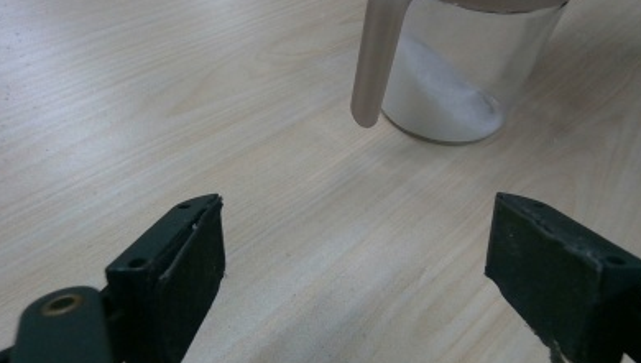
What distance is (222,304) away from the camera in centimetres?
14.0

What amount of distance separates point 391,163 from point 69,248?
0.155 metres

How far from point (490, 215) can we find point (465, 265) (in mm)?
32

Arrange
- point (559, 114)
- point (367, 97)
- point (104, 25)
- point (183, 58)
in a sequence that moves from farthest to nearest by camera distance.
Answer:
point (104, 25) → point (183, 58) → point (559, 114) → point (367, 97)

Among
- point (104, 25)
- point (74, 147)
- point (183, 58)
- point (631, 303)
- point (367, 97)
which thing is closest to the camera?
point (631, 303)

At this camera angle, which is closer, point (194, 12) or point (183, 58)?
point (183, 58)

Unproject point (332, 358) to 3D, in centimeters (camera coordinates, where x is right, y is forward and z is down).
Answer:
(0.5, 12.8, 6.4)

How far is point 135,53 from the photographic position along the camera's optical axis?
0.253 metres

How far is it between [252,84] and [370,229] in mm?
128

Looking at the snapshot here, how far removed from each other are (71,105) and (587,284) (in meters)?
0.255

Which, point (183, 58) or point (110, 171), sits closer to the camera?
point (110, 171)

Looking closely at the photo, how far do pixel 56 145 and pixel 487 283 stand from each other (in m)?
0.225

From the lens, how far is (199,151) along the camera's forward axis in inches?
7.59

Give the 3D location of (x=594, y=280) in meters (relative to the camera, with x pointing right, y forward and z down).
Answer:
(0.047, 0.060, 0.017)

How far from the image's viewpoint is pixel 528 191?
18.0 centimetres

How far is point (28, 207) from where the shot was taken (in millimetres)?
167

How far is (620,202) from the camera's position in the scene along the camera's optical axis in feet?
0.578

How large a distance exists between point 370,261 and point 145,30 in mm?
246

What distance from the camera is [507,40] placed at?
15.4 centimetres

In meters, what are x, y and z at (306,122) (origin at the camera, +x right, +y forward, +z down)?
(-0.008, 0.211, -0.035)

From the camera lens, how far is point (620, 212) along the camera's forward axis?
172 millimetres

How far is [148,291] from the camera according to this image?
0.063 m
